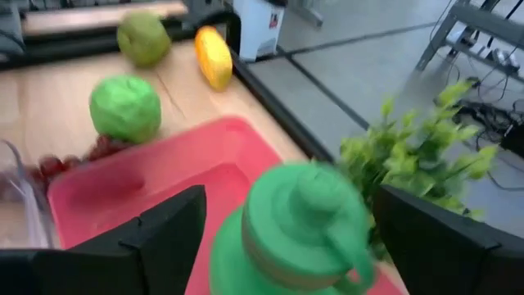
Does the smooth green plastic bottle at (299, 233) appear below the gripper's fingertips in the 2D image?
yes

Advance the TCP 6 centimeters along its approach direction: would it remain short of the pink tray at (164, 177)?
yes

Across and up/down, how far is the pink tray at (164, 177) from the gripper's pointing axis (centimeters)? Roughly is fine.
left by 12 centimeters; down by 7 centimeters

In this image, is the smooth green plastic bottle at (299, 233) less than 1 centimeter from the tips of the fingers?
no

